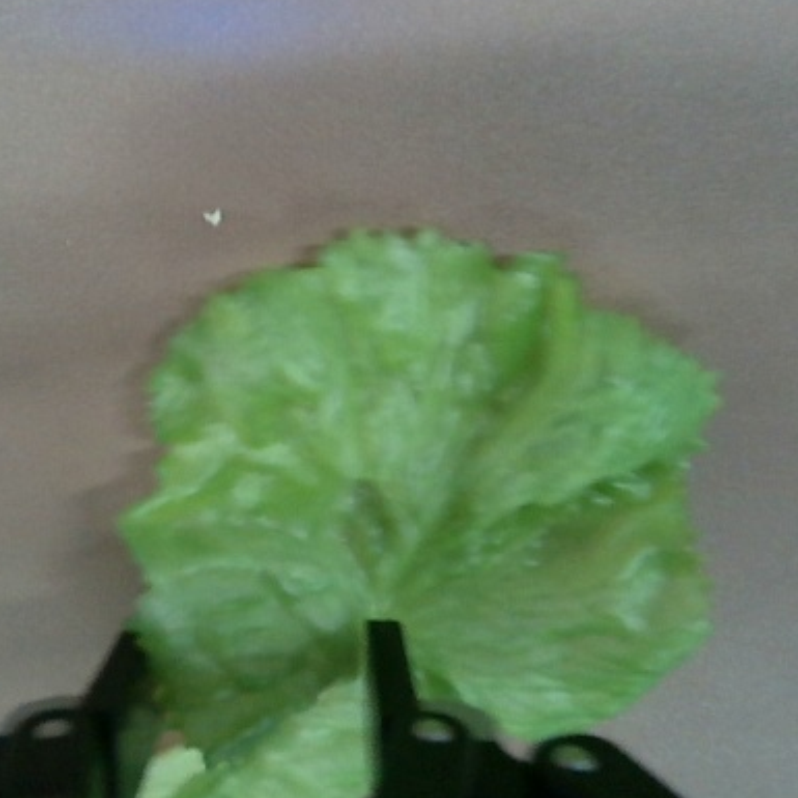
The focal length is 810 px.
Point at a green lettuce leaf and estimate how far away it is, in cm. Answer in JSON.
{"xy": [440, 457], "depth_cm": 14.1}
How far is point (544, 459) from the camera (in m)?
0.142
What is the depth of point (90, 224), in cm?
14.0
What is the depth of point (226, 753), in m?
0.141
